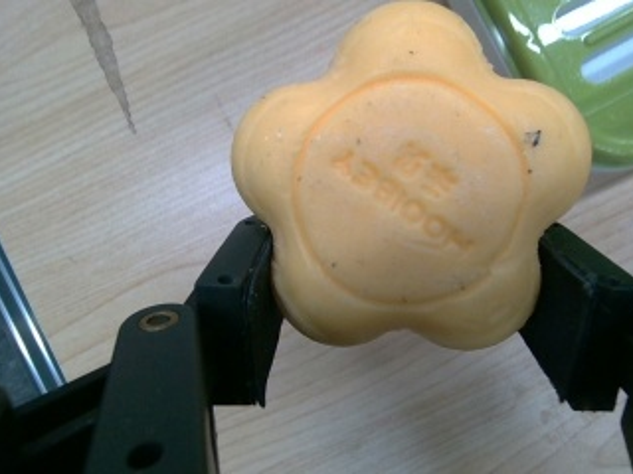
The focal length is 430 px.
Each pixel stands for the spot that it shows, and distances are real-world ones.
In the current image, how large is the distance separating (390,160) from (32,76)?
17.1 cm

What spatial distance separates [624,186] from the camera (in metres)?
0.138

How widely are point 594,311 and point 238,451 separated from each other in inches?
5.63

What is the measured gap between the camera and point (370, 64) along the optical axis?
7.0cm

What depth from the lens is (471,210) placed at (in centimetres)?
6.8

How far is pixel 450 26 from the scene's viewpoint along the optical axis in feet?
0.231

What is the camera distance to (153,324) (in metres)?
0.072

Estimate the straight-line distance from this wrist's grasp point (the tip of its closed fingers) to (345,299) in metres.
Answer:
0.039

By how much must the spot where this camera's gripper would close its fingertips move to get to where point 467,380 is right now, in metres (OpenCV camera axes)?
(0.035, 0.045, 0.039)

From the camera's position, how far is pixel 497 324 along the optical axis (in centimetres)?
7.5

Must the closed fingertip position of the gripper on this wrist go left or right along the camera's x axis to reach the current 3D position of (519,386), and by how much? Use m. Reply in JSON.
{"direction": "right", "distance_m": 0.053}

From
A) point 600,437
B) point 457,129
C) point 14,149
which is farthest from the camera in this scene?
point 14,149

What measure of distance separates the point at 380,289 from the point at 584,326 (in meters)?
0.035

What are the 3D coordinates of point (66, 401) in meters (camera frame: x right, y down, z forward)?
(-0.038, 0.025, 0.068)

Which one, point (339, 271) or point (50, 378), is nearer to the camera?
point (339, 271)

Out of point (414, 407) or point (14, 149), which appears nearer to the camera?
point (414, 407)

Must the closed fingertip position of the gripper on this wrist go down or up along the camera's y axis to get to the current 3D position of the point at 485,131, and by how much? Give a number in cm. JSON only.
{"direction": "up", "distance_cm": 2.3}

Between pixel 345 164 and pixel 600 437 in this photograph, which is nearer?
pixel 345 164

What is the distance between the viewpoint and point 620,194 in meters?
0.138

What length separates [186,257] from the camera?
0.167 m

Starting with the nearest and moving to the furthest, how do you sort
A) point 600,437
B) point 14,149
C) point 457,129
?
point 457,129
point 600,437
point 14,149

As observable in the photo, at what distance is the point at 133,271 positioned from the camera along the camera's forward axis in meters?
0.170

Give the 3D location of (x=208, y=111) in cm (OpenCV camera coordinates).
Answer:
(-4.0, -4.7, 16.3)

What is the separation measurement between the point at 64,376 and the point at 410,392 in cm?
13.6

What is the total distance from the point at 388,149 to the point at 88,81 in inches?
5.93

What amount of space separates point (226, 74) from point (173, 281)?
8.1 centimetres

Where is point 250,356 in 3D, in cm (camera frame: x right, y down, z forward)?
(-1.1, 2.1, 7.5)
